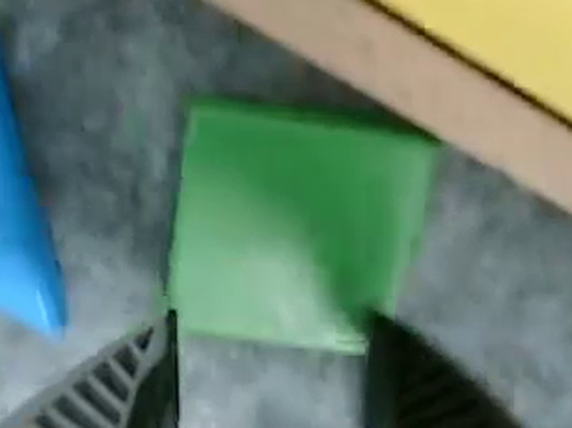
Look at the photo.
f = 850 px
Is the spot at (x=515, y=64) less than 20 cm out from the lens?
Answer: yes
Where along the depth axis is the spot at (x=448, y=201), counting from the camera? Use a full sentence.
Answer: As far as I can tell, the spot at (x=448, y=201) is 12.4 cm from the camera.
How far back from the lens is the spot at (x=127, y=216)? Use a full sentence.
Answer: The distance from the camera to the spot at (x=127, y=216) is 12.2 cm.
What's the spatial distance between the spot at (x=155, y=77) and the spot at (x=60, y=395)? Use a full sentence.
Answer: The direct distance between the spot at (x=155, y=77) and the spot at (x=60, y=395) works out to 4.3 cm.
Estimate, in the real 3D scene, the distance from the spot at (x=135, y=397) to the spot at (x=341, y=363). Use a full sentence.
Answer: The distance separating the spot at (x=135, y=397) and the spot at (x=341, y=363) is roughly 4.6 cm.
